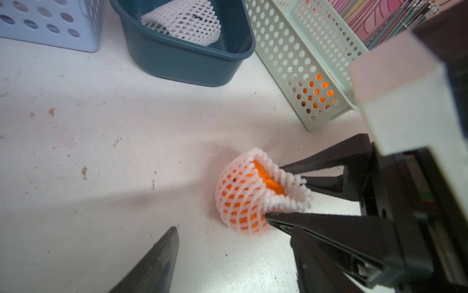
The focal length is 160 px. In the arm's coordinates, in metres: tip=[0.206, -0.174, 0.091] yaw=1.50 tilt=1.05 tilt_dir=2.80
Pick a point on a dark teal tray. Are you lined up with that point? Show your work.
Dark teal tray: at (173, 58)
Spot straight below the gripper: (199, 239)
Offset right in the picture ≈ -0.060 m
Offset up in the picture ≈ 0.162 m
Picture right, in the arm's axes = (cos(yaw), sin(yaw)) = (cos(1.50), sin(1.50)) = (0.071, 0.997)
Picture up, in the arm's axes = (-sin(yaw), cos(yaw)) = (-0.997, 0.071)
Move = offset right × picture right + offset up × picture up = -0.060 × (0.071, 0.997) + 0.162 × (-0.997, 0.071) = (-0.166, -0.048) m
Target = tip + move = (0.206, -0.174) + (-0.166, -0.048) = (0.040, -0.222) m
Length of the move = √((-0.166)² + (-0.048)²) = 0.173 m
Lined up (within 0.02 m)? 0.173 ≥ 0.02, so no
